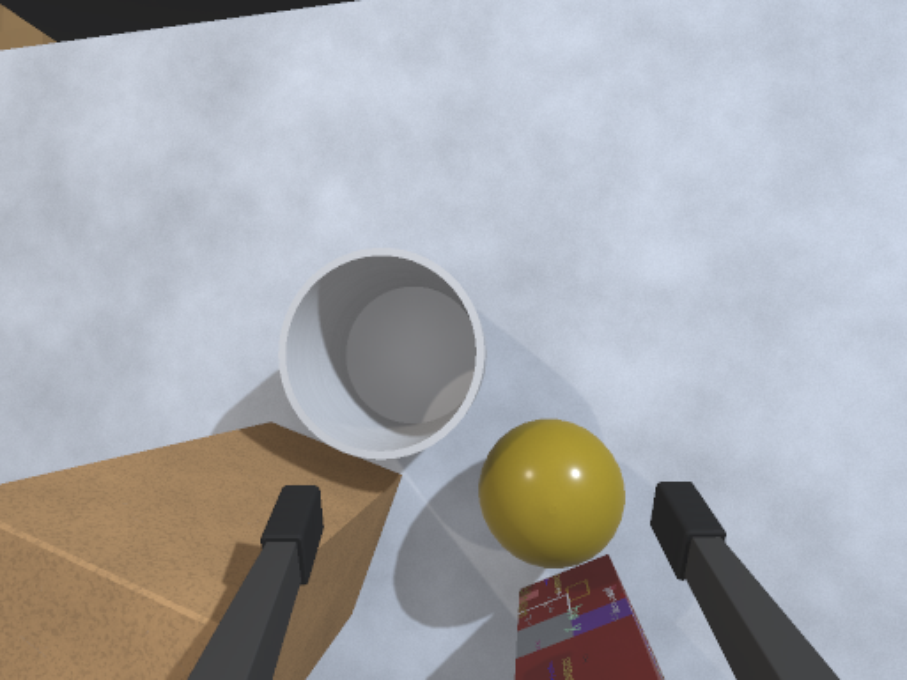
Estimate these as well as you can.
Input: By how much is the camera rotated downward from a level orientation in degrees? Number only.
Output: 82
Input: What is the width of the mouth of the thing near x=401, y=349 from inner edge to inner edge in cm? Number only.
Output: 7.0
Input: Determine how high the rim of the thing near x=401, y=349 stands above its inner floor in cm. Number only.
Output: 5.7
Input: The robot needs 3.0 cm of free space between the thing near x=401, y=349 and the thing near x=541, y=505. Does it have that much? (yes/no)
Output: No.
